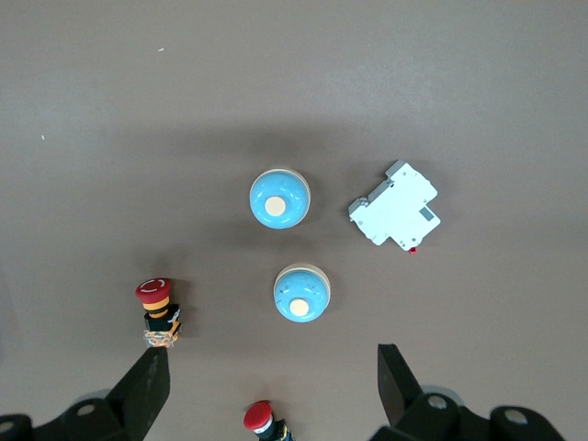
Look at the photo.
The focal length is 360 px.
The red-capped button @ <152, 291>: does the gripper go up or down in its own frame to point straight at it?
down

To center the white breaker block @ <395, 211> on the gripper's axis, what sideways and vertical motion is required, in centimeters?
right 10.8 centimeters; up 4.9 centimeters

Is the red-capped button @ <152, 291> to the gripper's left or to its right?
left

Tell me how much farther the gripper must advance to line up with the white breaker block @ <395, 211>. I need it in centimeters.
18.2 centimeters

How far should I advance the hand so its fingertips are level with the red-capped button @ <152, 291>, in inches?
9.1 inches

